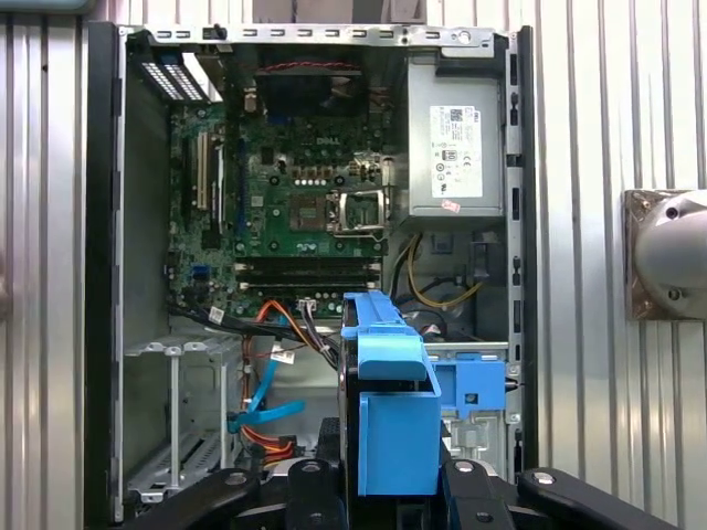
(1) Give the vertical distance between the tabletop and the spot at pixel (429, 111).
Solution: 16.0 centimeters
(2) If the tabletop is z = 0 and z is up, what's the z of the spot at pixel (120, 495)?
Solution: 17.1 centimeters
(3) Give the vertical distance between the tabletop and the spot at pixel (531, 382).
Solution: 17.2 centimeters
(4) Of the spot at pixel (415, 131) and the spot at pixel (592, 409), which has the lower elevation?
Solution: the spot at pixel (592, 409)
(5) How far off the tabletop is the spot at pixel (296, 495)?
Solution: 42.1 centimeters
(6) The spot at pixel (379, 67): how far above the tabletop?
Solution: 14.0 centimeters
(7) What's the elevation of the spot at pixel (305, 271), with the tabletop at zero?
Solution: 2.7 centimeters
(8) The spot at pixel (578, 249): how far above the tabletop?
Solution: 0.0 centimeters
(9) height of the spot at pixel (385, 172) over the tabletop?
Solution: 2.1 centimeters
